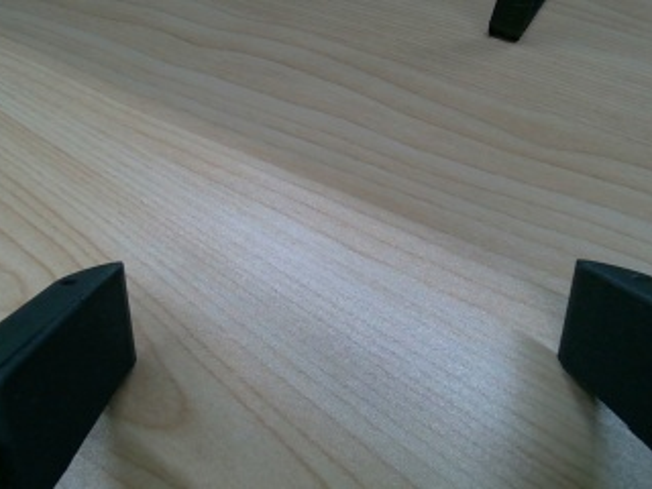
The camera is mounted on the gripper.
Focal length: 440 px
Prompt: Depth to the spot at pixel (39, 432), please.
Response: Approximately 6.3 centimeters.

Prompt: I want to know how far the spot at pixel (373, 31) is from the camera.
Response: I'd estimate 24.7 centimeters.

Prompt: whats closer to the camera the spot at pixel (229, 60) or the spot at pixel (412, 298)
Response: The spot at pixel (412, 298) is nearer the lens.

